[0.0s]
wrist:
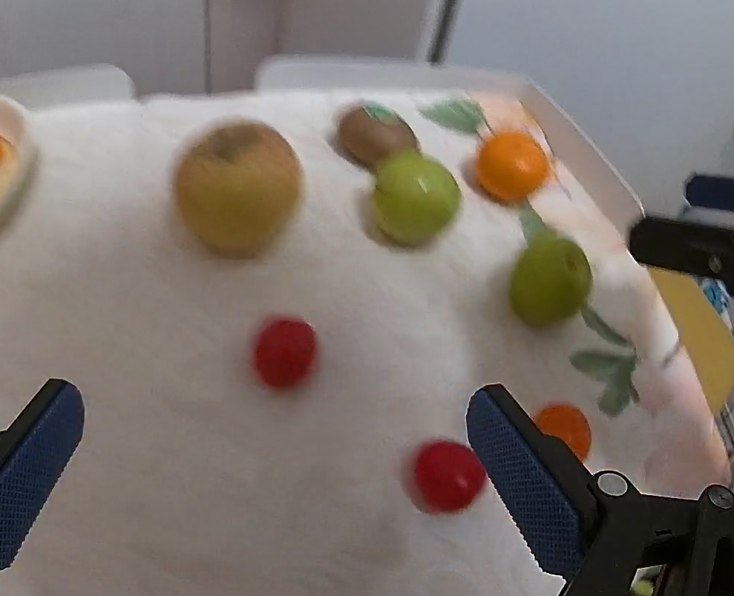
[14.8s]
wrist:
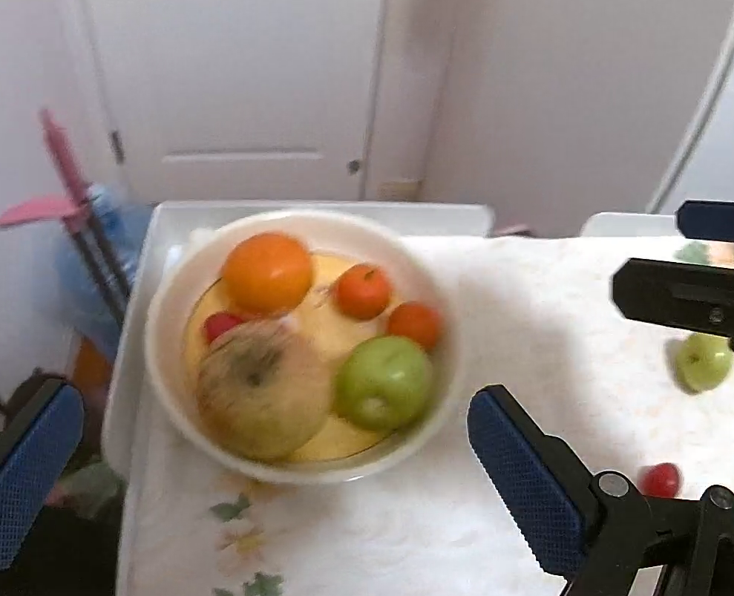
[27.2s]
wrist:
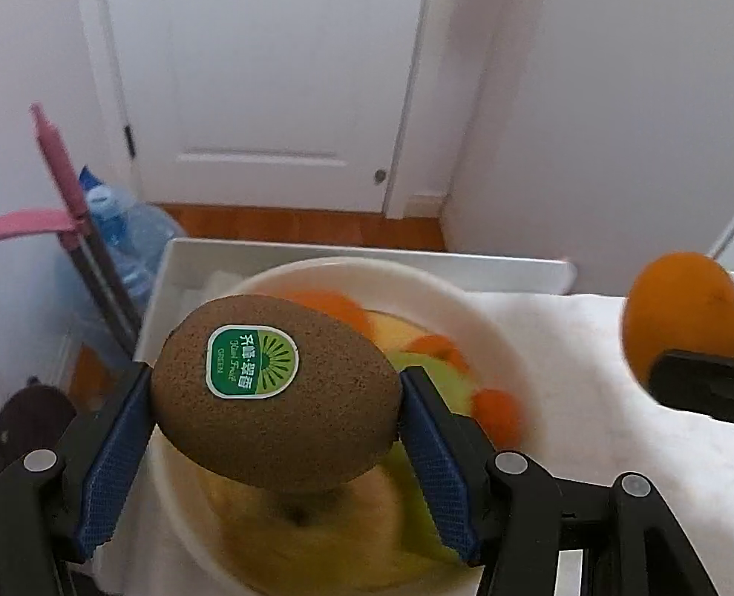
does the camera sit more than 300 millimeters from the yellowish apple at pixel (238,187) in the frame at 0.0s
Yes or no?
no
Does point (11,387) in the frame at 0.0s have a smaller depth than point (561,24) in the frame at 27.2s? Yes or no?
yes
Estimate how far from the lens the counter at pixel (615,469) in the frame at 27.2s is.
253 millimeters
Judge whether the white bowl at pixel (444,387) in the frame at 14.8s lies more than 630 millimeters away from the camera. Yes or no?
no
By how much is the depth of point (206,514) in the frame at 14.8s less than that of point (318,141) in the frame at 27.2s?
954 millimeters
